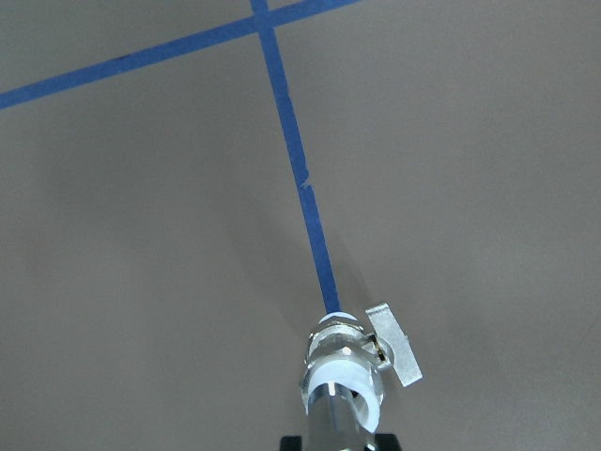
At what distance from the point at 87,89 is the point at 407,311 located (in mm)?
257

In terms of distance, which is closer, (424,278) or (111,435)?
(424,278)

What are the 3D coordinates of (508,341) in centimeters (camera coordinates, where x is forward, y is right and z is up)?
(28.1, 13.5, -7.7)

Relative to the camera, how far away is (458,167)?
271 millimetres

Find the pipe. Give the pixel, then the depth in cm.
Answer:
(340, 426), 16.4 cm

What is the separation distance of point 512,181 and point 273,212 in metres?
0.151

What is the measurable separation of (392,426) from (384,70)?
0.235m

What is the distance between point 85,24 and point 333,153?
18.2 centimetres

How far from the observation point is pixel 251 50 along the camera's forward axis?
0.273 metres

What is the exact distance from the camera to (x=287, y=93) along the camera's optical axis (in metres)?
0.275

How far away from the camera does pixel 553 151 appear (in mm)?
265

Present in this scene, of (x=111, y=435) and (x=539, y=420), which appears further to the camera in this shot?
(x=111, y=435)

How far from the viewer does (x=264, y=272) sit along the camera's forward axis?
0.955ft

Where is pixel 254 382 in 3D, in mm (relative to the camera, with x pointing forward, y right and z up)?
(302, -32, -111)

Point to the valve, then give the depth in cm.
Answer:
(346, 361), 21.4 cm

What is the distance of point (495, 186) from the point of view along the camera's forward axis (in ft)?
0.887

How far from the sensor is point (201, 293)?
29.7 cm

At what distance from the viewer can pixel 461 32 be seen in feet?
0.856

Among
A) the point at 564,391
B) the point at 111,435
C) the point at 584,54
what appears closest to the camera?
the point at 584,54
